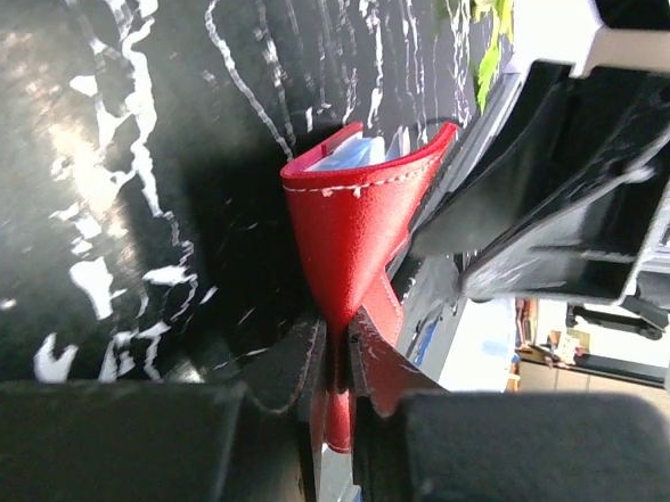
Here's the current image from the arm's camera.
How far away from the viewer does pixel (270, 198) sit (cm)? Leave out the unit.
15.1
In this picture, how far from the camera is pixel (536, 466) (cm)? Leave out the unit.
3.0
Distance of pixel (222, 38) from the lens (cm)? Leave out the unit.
12.4
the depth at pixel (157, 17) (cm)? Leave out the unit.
10.5
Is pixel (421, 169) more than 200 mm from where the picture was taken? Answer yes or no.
No
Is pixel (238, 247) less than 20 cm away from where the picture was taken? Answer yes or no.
Yes
